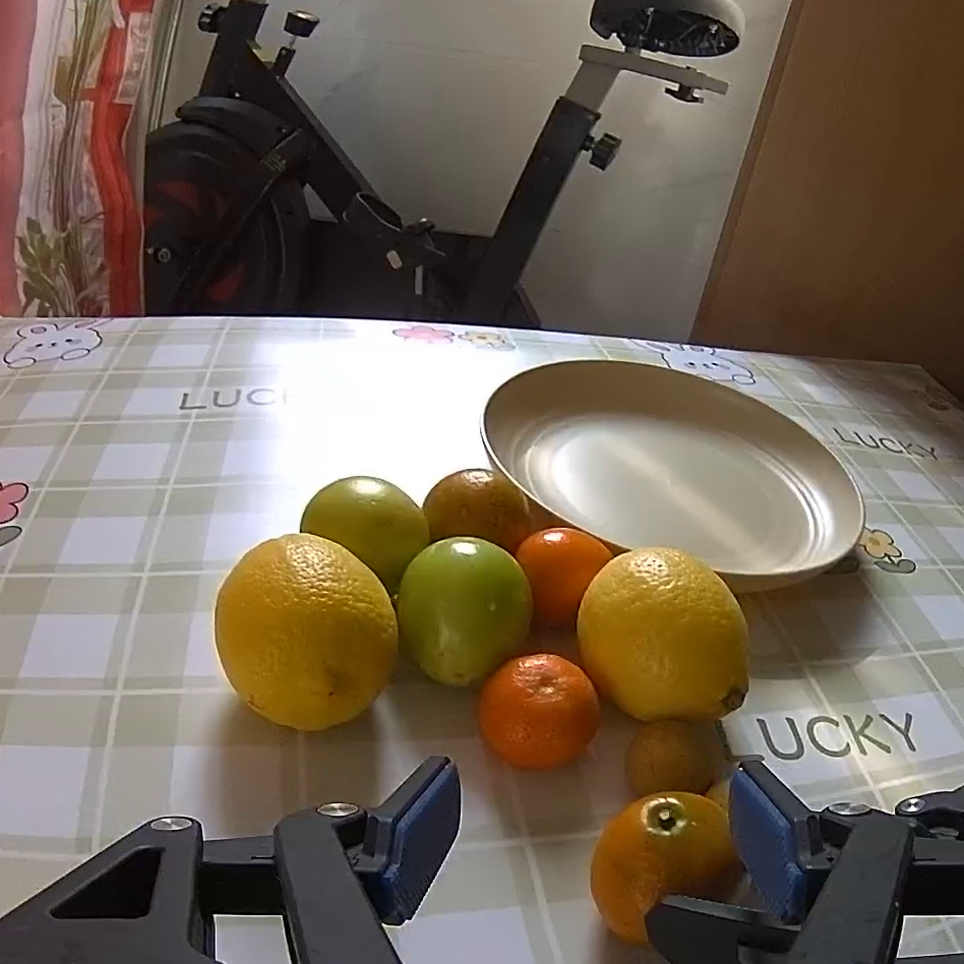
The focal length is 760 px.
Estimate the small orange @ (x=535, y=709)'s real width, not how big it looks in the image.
approximately 3.6 centimetres

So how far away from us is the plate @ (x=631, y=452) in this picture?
approximately 38.9 centimetres

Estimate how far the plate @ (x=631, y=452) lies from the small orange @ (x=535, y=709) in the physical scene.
approximately 20.5 centimetres

